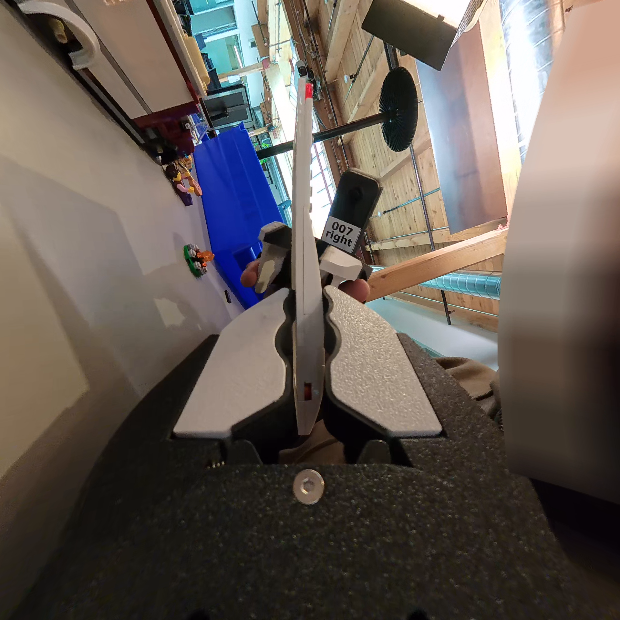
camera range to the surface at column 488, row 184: 2.165 m
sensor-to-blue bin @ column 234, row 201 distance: 0.378 m
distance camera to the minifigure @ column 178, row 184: 0.273 m
